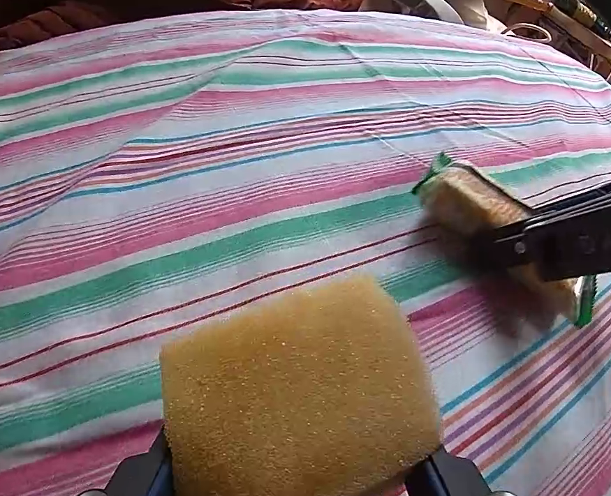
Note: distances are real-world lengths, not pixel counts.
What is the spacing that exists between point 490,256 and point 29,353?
196 millimetres

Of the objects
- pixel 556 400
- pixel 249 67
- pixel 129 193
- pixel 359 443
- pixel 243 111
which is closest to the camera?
pixel 359 443

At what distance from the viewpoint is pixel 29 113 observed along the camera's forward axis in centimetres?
22.0

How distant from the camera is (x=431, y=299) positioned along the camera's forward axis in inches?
6.88

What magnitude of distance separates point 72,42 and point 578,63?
732 millimetres

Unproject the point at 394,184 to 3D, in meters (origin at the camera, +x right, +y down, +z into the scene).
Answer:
(0.048, -0.035, 0.227)

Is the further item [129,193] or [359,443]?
[129,193]

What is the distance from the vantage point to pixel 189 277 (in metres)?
0.160

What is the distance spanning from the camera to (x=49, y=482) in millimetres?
98

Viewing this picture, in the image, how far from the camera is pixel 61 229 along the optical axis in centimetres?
16.3

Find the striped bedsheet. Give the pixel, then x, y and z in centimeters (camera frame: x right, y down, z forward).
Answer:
(167, 165), at (-6.7, -4.2, 20.2)

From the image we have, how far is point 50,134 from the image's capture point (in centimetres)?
20.7

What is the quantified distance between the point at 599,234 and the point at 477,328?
6.5 cm

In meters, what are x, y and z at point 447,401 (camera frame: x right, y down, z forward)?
(0.052, 0.055, 0.143)

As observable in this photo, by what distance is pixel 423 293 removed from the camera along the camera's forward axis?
0.577 feet

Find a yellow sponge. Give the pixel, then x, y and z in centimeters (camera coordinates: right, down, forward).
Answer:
(299, 423), at (-0.1, 3.7, 8.7)

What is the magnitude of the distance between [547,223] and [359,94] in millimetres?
178

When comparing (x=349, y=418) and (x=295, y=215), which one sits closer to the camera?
(x=349, y=418)

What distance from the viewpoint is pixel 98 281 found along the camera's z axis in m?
0.151
